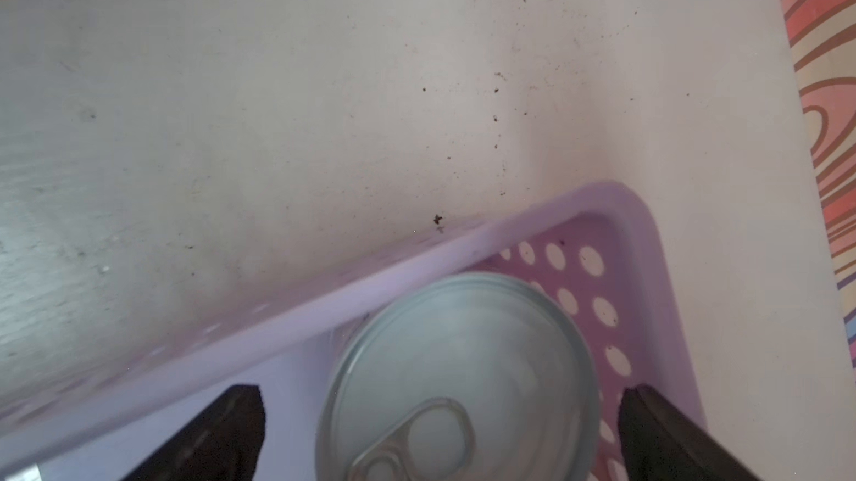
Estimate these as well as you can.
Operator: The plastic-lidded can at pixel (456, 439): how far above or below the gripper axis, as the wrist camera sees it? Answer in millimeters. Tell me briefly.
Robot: Around 9 millimetres down, I think.
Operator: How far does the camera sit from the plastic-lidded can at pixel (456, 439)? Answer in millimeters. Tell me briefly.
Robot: Roughly 97 millimetres from the viewpoint.
